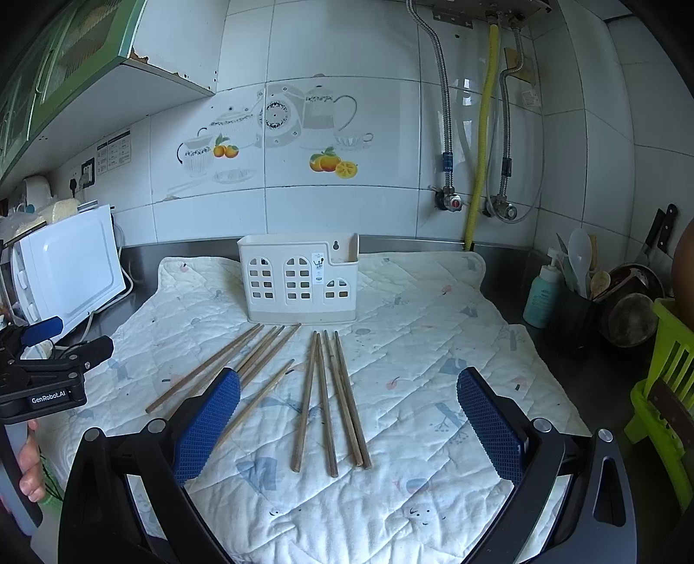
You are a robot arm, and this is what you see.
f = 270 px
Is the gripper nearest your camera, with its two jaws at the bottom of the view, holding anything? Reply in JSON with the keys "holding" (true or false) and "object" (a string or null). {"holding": false, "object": null}
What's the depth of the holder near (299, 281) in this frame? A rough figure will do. Its depth is about 418 millimeters.
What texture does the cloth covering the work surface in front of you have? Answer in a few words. Quilted, with wavy stitching
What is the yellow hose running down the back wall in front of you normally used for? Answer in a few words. Carrying gas or water
